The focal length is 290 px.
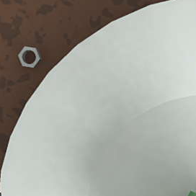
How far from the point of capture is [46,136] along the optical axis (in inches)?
5.60

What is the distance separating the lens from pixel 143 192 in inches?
5.99

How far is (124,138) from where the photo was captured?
0.15m

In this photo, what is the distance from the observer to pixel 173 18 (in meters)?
0.14

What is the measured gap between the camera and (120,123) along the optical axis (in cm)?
14.9

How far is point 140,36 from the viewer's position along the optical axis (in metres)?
0.14

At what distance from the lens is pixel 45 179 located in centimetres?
14.5

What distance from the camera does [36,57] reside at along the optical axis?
0.15 m
